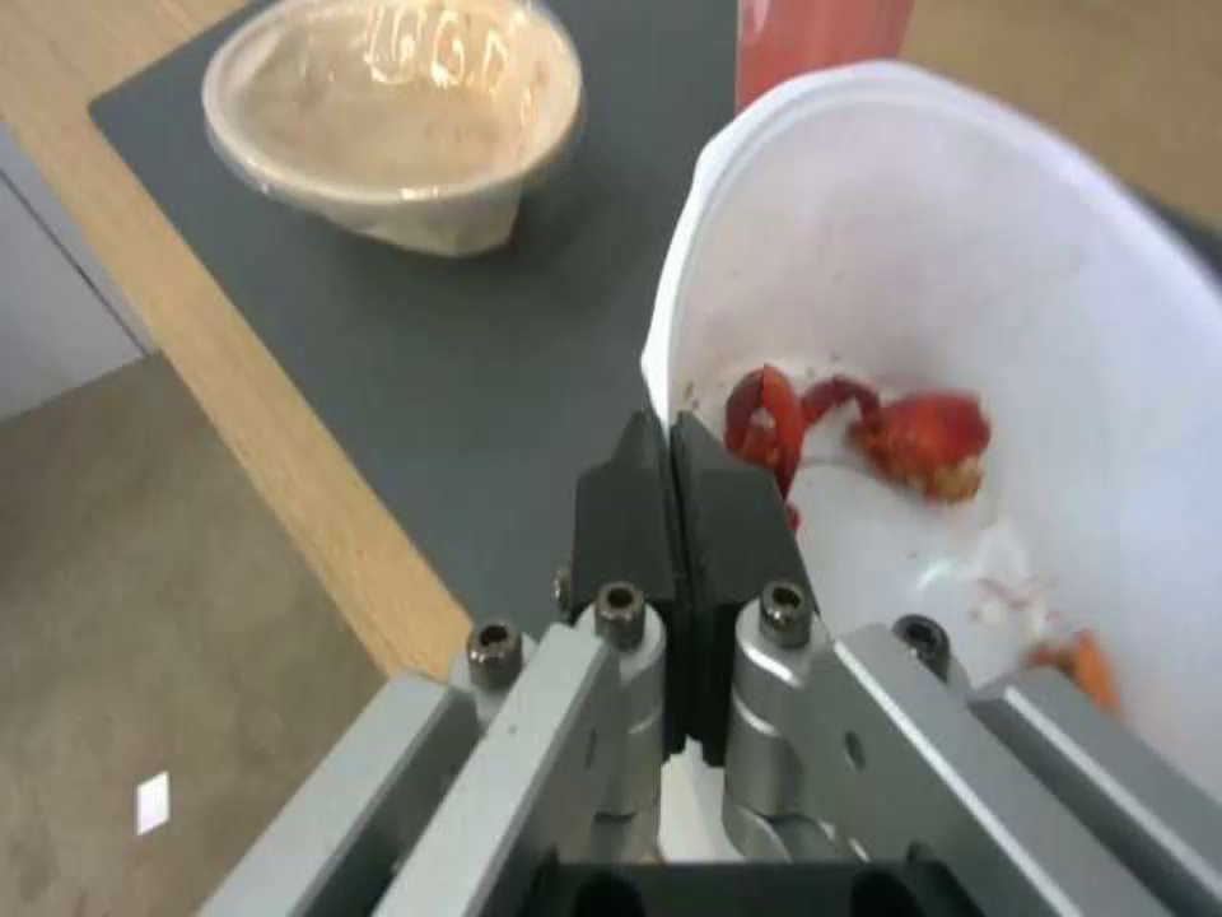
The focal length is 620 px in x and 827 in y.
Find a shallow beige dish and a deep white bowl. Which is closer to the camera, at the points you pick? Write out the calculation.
Shallow beige dish: at (396, 116), depth ≈ 38.1 cm
Deep white bowl: at (1018, 320), depth ≈ 20.9 cm
Compare the depths: 20.9 < 38.1
Answer: deep white bowl
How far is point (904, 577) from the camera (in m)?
0.232
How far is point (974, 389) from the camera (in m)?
0.224
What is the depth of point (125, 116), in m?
0.441
